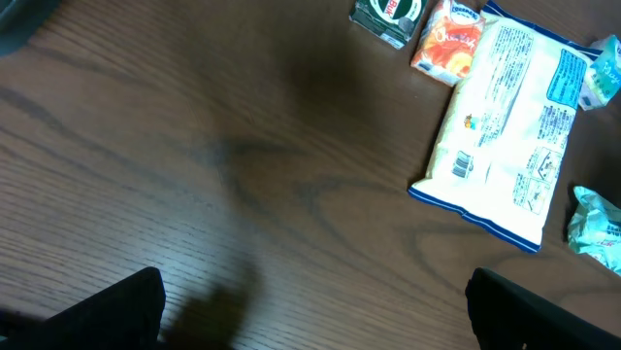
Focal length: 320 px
Between the surface at column 581, row 21 and the surface at column 428, row 332, the greater distance from the camera belongs to the surface at column 581, row 21.
From where the picture was taken, the surface at column 85, row 57 is about 259 mm away.
Looking through the camera, the surface at column 474, row 279 is about 92 mm away.
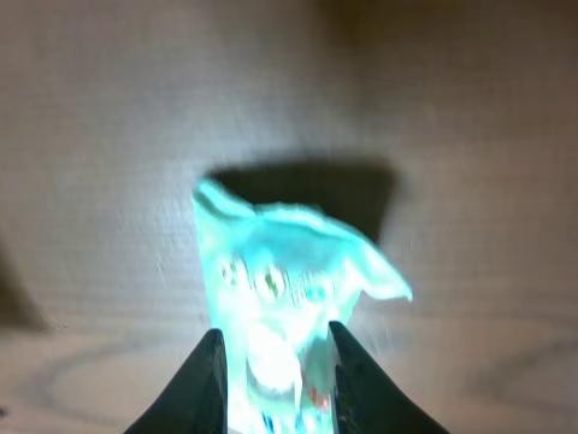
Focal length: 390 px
Between the surface at column 166, row 276 and the surface at column 201, row 218, the greater distance from the camera belongs to the surface at column 166, row 276.
From where the picture was taken, the surface at column 541, row 46 is about 123 mm away.
Looking through the camera, the surface at column 494, row 105 is about 131 mm away.
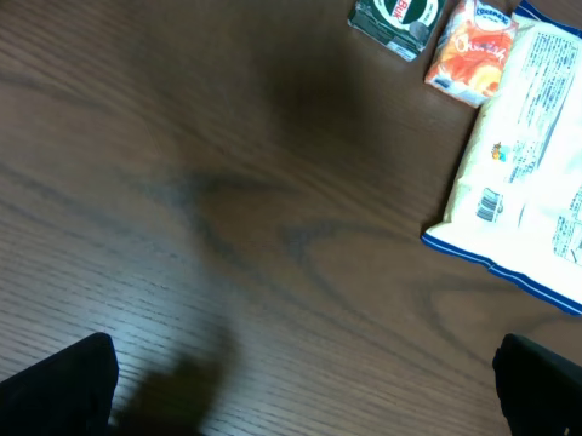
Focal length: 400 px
From where the picture was taken, the surface at column 531, row 34 is about 309 mm away.
Looking through the camera, the surface at column 313, row 32 is about 307 mm away.
